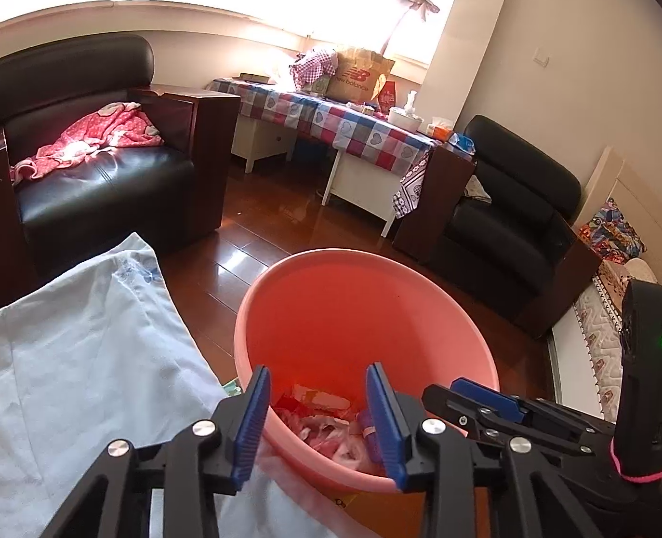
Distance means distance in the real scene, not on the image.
Prompt: How far would I have to move to get from point <81, 403> to point <336, 348> in a straight line? A rough figure will do.
Response: around 28cm

Prompt: How far would I have to move to get from point <125, 121> to the white cloth at <72, 356> in a straight line? A rough figure will do.
Response: around 102cm

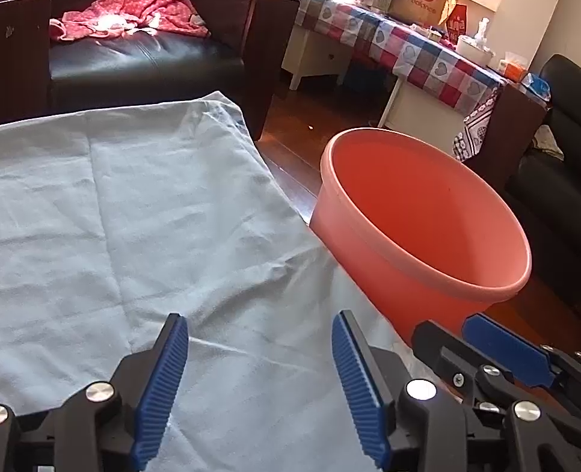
Prompt: How far would I have to move to get from point <305, 192> to the blue sheet at <23, 252> in a straight line? A rough figure will do.
Response: around 104cm

Prompt: How far would I have to move to get from point <438, 190> to point <575, 318> in a straight line? A rough figure will do.
Response: around 130cm

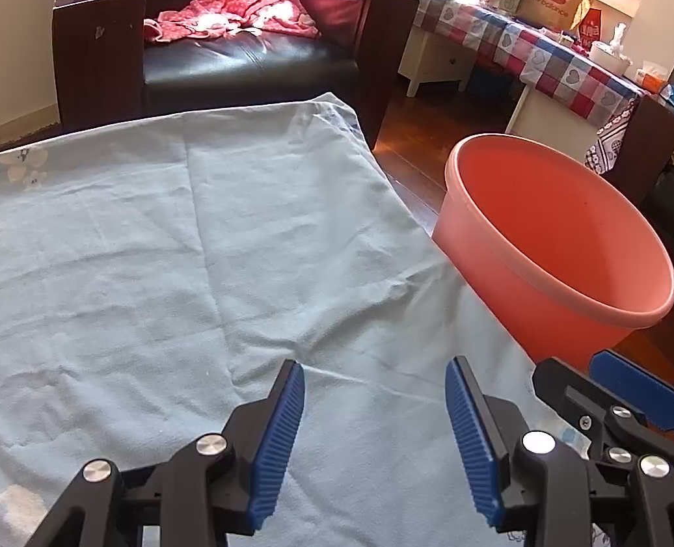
Prompt: How far would I have to move to get from the pale blue floral cloth at <134, 250> to point <349, 349> in a straight line? A rough figure will do.
Response: around 15cm

Prompt: How far would I have to move to get from point <132, 44> to point <296, 317> in a straight line? A rough figure will do.
Response: around 70cm

